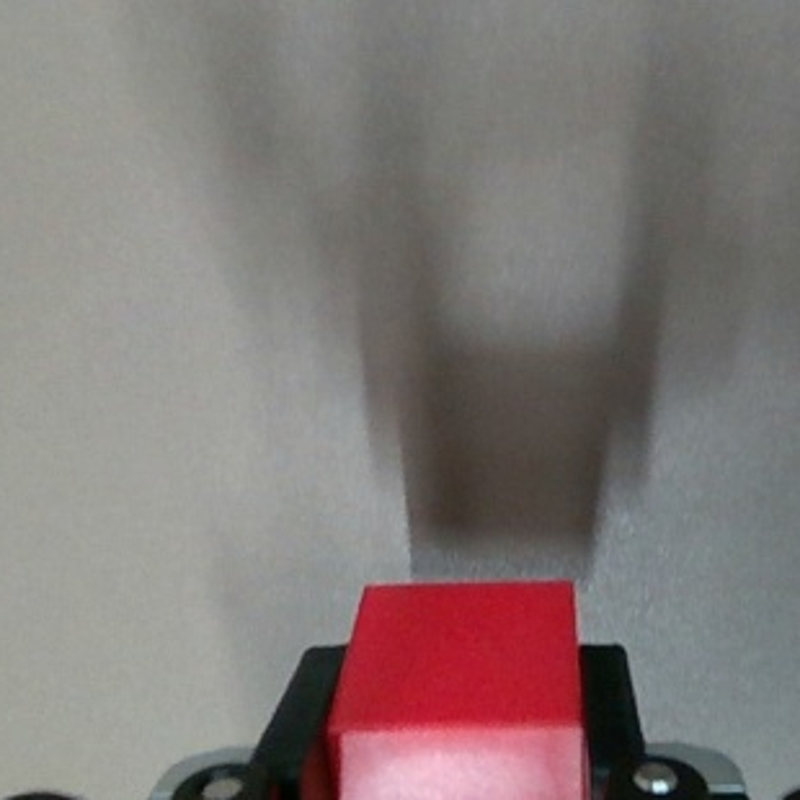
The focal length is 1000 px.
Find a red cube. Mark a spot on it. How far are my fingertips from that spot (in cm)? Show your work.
Where the fingertips would meet: pixel (464, 698), depth: about 16.4 cm
Red cube: pixel (458, 741), depth: about 13.2 cm
Ahead = object depth - fingertip depth = 13.2 - 16.4 = -3.2 cm
Right of the fingertips: about 0.1 cm
Down from the fingertips: about -0.6 cm
Distance = sqrt(ahead^2 + right^2 + down^2) = sqrt((-3.2)^2 + 0.1^2 + (-0.6)^2) = 3.3 cm
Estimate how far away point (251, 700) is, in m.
0.21
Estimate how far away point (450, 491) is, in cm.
18.9
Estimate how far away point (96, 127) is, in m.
0.17
